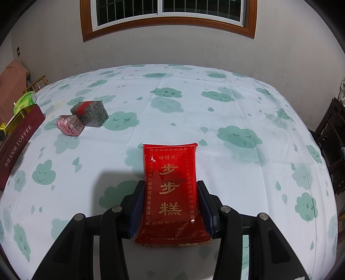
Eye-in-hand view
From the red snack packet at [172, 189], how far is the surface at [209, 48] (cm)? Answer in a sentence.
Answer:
The straight-line distance between the red snack packet at [172, 189] and the surface at [209, 48] is 112.2 cm.
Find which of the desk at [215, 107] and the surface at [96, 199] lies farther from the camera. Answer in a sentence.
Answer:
For the desk at [215, 107] versus the surface at [96, 199], the deeper object is the desk at [215, 107].
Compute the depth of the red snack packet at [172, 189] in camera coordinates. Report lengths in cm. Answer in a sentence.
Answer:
The depth of the red snack packet at [172, 189] is 10.9 cm.
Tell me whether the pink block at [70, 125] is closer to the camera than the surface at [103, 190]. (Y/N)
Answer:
N
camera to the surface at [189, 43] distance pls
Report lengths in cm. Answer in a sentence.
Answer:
The z-distance from the camera to the surface at [189, 43] is 79.3 cm.
